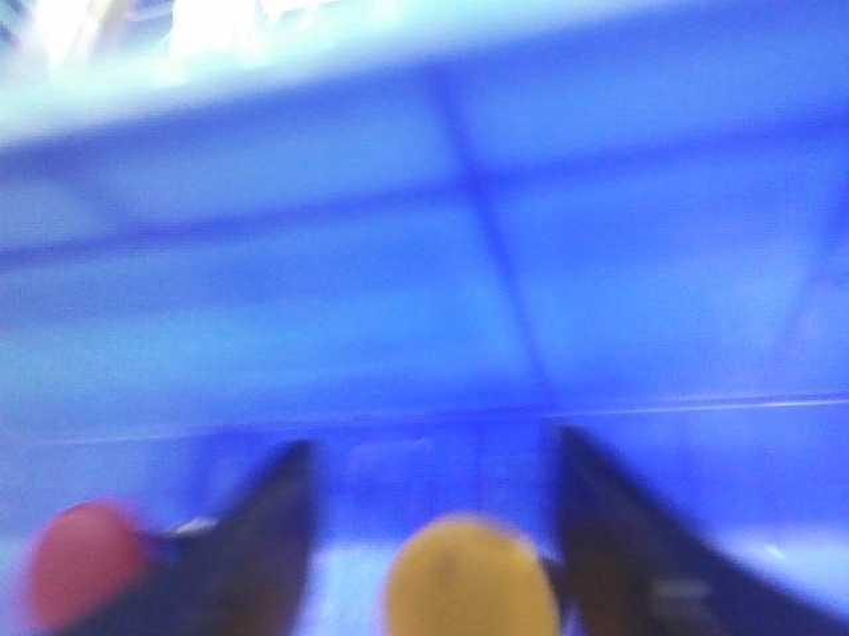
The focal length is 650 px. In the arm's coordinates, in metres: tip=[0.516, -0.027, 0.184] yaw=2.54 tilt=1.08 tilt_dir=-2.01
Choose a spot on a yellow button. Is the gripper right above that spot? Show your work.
Yellow button: pixel (470, 583)
Going straight down, the gripper lands at: (470, 531)
Offset right in the image: about -0.001 m
Offset up in the image: about -0.011 m
Image right, in the arm's axes = (cos(yaw), sin(yaw)) = (cos(2.54), sin(2.54)) = (-0.824, 0.566)
Image up, in the arm's axes = (-sin(yaw), cos(yaw)) = (-0.566, -0.824)
Move = offset right * image right + offset up * image up = -0.001 * (-0.824, 0.566) + (-0.011) * (-0.566, -0.824) = (0.007, 0.008) m
New position = tip + move = (0.516, -0.027) + (0.007, 0.008) = (0.523, -0.019) m
Distance to move = sqrt(0.007^2 + 0.008^2) = 0.011 m
Lined up (within 0.02 m)? 0.011 < 0.02, so yes
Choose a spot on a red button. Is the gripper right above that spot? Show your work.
Red button: pixel (78, 565)
Going straight down, the gripper lands at: (470, 531)
Offset right in the image: about -0.094 m
Offset up in the image: about 0.004 m
Image right, in the arm's axes = (cos(yaw), sin(yaw)) = (cos(2.54), sin(2.54)) = (-0.824, 0.566)
Image up, in the arm's axes = (-sin(yaw), cos(yaw)) = (-0.566, -0.824)
Move = offset right * image right + offset up * image up = -0.094 * (-0.824, 0.566) + 0.004 * (-0.566, -0.824) = (0.075, -0.056) m
New position = tip + move = (0.516, -0.027) + (0.075, -0.056) = (0.591, -0.083) m
Distance to move = sqrt(0.075^2 + (-0.056)^2) = 0.094 m
Lined up (within 0.02 m)? 0.094 >= 0.02, so no
